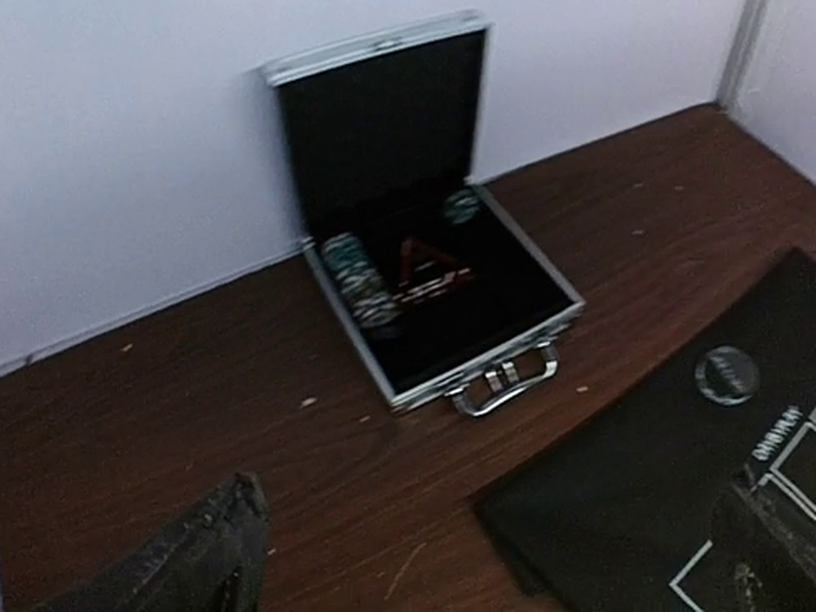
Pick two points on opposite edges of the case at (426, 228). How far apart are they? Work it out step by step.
Physical size ≈ 34.3 cm
Endpoints: (361, 37), (488, 411)
Apparent size = √((488 − 361)² + (411 − 37)²) = 395 px
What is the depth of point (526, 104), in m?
0.673
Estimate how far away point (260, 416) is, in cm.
46.4
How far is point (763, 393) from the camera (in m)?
0.497
